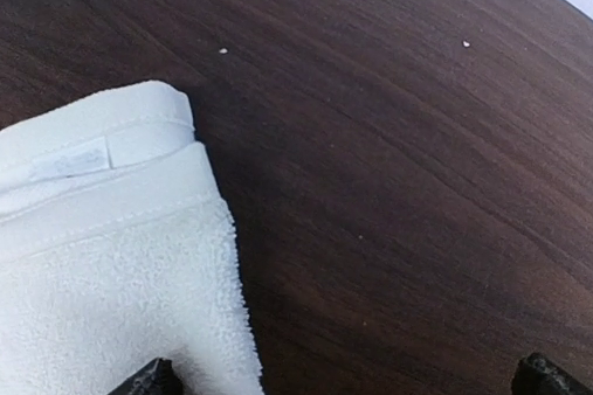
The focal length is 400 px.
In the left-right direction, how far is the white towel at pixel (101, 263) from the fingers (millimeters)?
66mm left

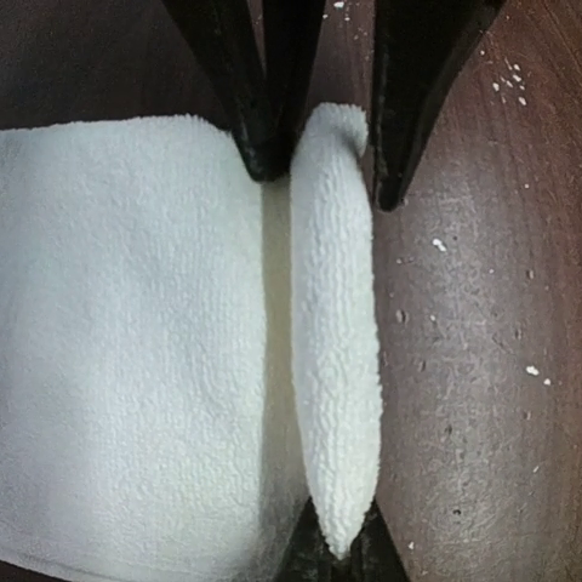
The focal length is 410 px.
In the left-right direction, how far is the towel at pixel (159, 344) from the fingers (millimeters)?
46mm left

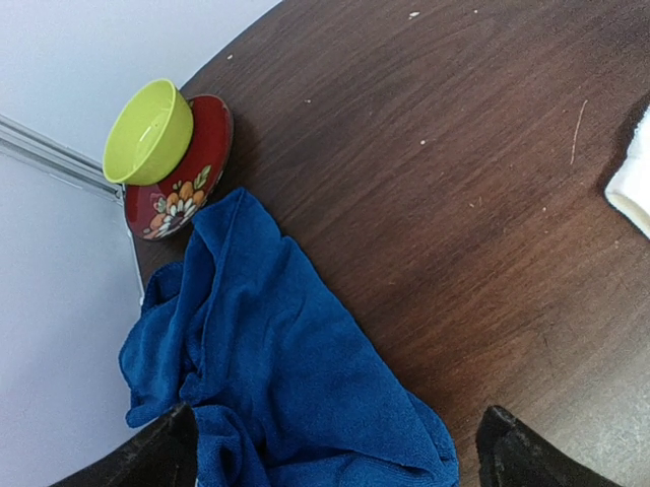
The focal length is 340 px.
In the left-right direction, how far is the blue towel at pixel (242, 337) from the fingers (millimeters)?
61mm left

